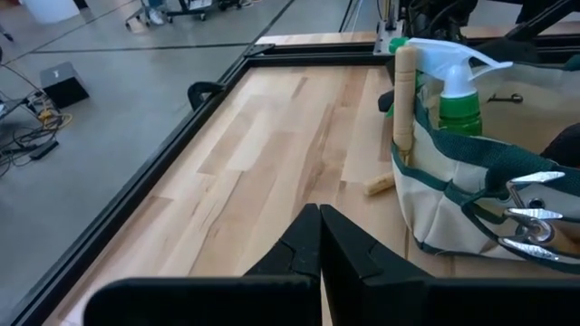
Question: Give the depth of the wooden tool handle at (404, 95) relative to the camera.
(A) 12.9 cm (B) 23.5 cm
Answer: (B) 23.5 cm

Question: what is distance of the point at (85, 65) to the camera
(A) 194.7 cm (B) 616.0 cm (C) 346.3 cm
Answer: (C) 346.3 cm

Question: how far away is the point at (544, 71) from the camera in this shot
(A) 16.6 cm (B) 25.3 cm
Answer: (B) 25.3 cm

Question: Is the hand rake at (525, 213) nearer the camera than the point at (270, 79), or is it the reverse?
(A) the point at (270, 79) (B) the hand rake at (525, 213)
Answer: (B) the hand rake at (525, 213)

